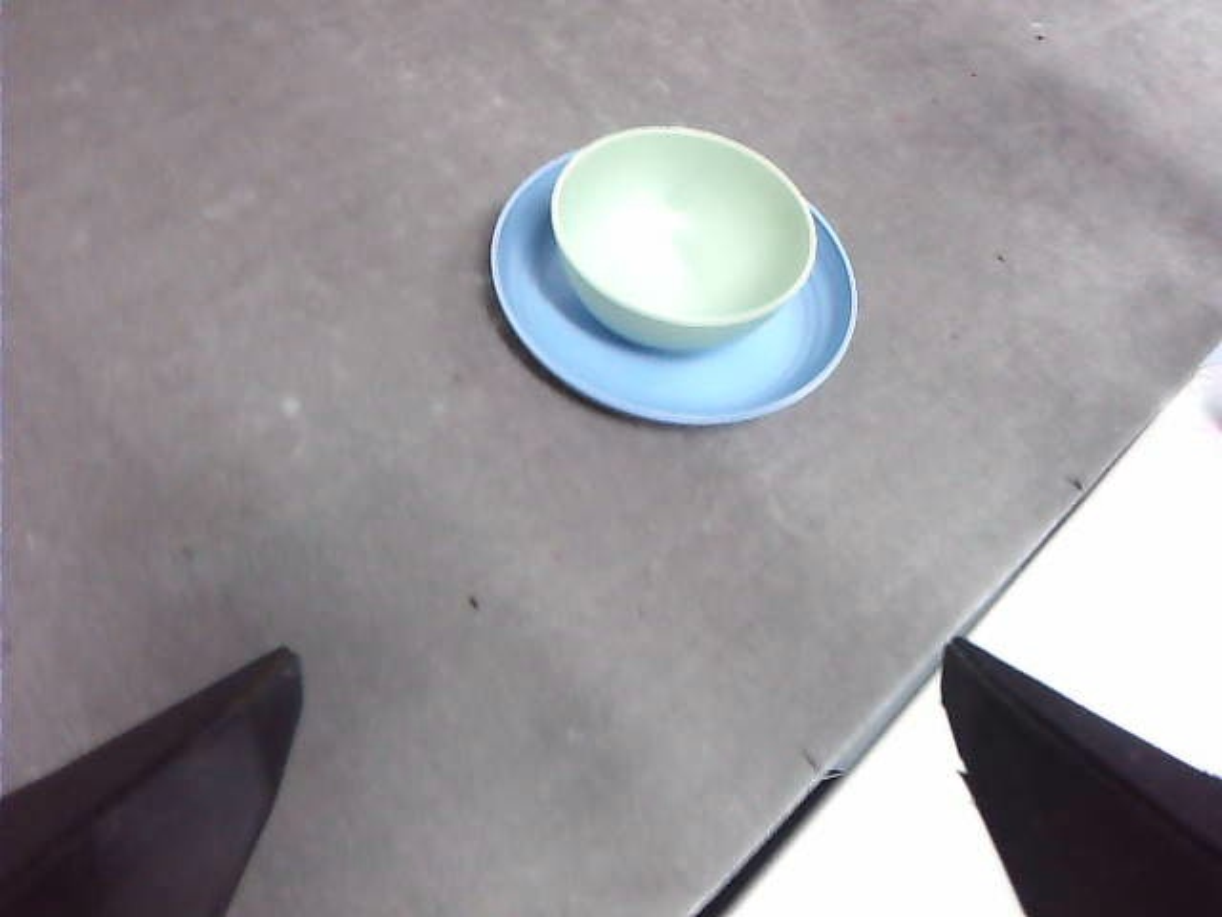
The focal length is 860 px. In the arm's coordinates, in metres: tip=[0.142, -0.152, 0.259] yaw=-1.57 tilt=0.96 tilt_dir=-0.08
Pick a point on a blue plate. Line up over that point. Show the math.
Blue plate: pixel (739, 381)
Going straight down, the gripper lands at: (553, 907)
Gap right in the picture ~ 0.086 m
Gap up in the picture ~ 0.246 m
Picture right, in the arm's axes = (cos(yaw), sin(yaw)) = (cos(-1.57), sin(-1.57)) = (0.001, -1.000)
Picture up, in the arm's axes = (-sin(yaw), cos(yaw)) = (1.000, 0.001)
Move = gap right * picture right + gap up * picture up = 0.086 * (0.001, -1.000) + 0.246 * (1.000, 0.001) = (0.246, -0.086) m
New position = tip + move = (0.142, -0.152) + (0.246, -0.086) = (0.388, -0.238) m
Distance to move = sqrt(0.246**2 + (-0.086)**2) = 0.261 m
Already lined up (within 0.02 m)? 0.261 >= 0.02, so no
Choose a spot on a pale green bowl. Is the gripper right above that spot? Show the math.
Pale green bowl: pixel (684, 234)
Going straight down, the gripper lands at: (553, 907)
Gap right in the picture ~ 0.059 m
Gap up in the picture ~ 0.349 m
Picture right, in the arm's axes = (cos(yaw), sin(yaw)) = (cos(-1.57), sin(-1.57)) = (0.001, -1.000)
Picture up, in the arm's axes = (-sin(yaw), cos(yaw)) = (1.000, 0.001)
Move = gap right * picture right + gap up * picture up = 0.059 * (0.001, -1.000) + 0.349 * (1.000, 0.001) = (0.349, -0.059) m
New position = tip + move = (0.142, -0.152) + (0.349, -0.059) = (0.491, -0.211) m
Distance to move = sqrt(0.349**2 + (-0.059)**2) = 0.354 m
Lined up (within 0.02 m)? 0.354 >= 0.02, so no
